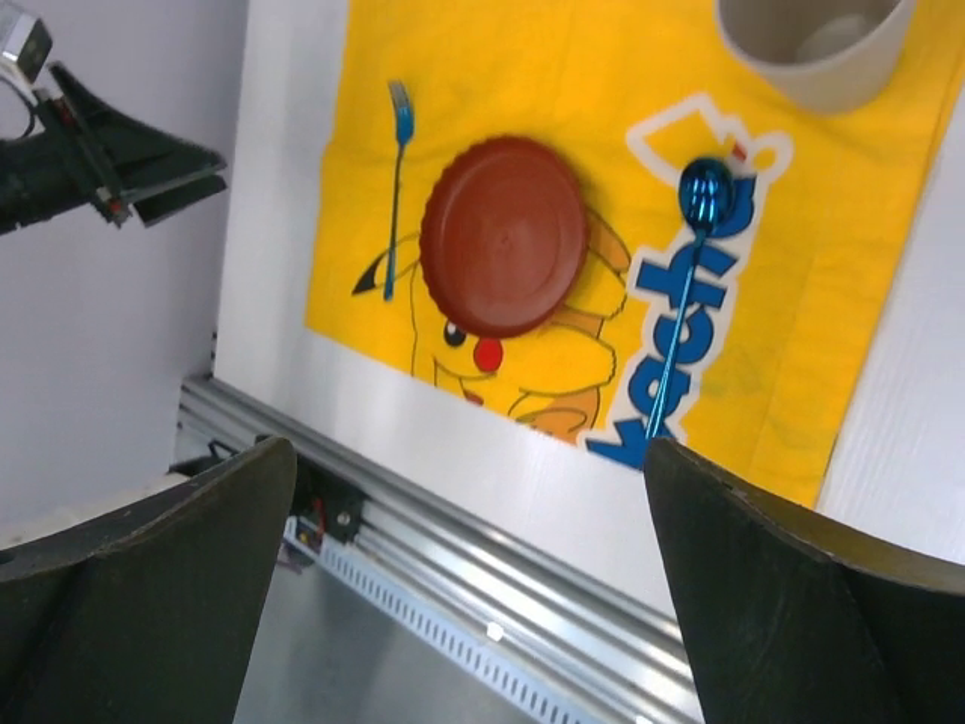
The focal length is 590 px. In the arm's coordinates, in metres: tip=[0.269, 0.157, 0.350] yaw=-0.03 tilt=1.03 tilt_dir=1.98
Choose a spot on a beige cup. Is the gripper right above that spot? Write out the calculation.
Beige cup: at (814, 46)
Going straight down, the gripper lands at: (736, 403)
Gap right in the picture ≈ 0.052 m
Gap up in the picture ≈ 0.231 m
Picture right, in the arm's axes = (cos(yaw), sin(yaw)) = (cos(-0.03), sin(-0.03)) = (1.000, -0.030)
Picture up, in the arm's axes = (-sin(yaw), cos(yaw)) = (0.030, 1.000)
Move = gap right × picture right + gap up × picture up = 0.052 × (1.000, -0.030) + 0.231 × (0.030, 1.000) = (0.059, 0.229) m
Goal = tip + move = (0.269, 0.157) + (0.059, 0.229) = (0.328, 0.386) m
Length of the move = √(0.059² + 0.229²) = 0.236 m
Lined up (within 0.02 m)? 0.236 ≥ 0.02, so no
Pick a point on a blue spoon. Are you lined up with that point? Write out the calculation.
Blue spoon: at (682, 294)
Going straight down, the gripper lands at: (736, 403)
Gap right in the picture ≈ -0.037 m
Gap up in the picture ≈ 0.080 m
Picture right, in the arm's axes = (cos(yaw), sin(yaw)) = (cos(-0.03), sin(-0.03)) = (1.000, -0.030)
Picture up, in the arm's axes = (-sin(yaw), cos(yaw)) = (0.030, 1.000)
Move = gap right × picture right + gap up × picture up = -0.037 × (1.000, -0.030) + 0.080 × (0.030, 1.000) = (-0.035, 0.081) m
Goal = tip + move = (0.269, 0.157) + (-0.035, 0.081) = (0.234, 0.238) m
Length of the move = √((-0.035)² + 0.081²) = 0.088 m
Lined up (within 0.02 m)? 0.088 ≥ 0.02, so no
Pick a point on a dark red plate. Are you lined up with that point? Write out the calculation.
Dark red plate: at (505, 236)
Going straight down, the gripper lands at: (736, 403)
Gap right in the picture ≈ -0.190 m
Gap up in the picture ≈ 0.142 m
Picture right, in the arm's axes = (cos(yaw), sin(yaw)) = (cos(-0.03), sin(-0.03)) = (1.000, -0.030)
Picture up, in the arm's axes = (-sin(yaw), cos(yaw)) = (0.030, 1.000)
Move = gap right × picture right + gap up × picture up = -0.190 × (1.000, -0.030) + 0.142 × (0.030, 1.000) = (-0.186, 0.148) m
Goal = tip + move = (0.269, 0.157) + (-0.186, 0.148) = (0.083, 0.305) m
Length of the move = √((-0.186)² + 0.148²) = 0.238 m
Lined up (within 0.02 m)? 0.238 ≥ 0.02, so no
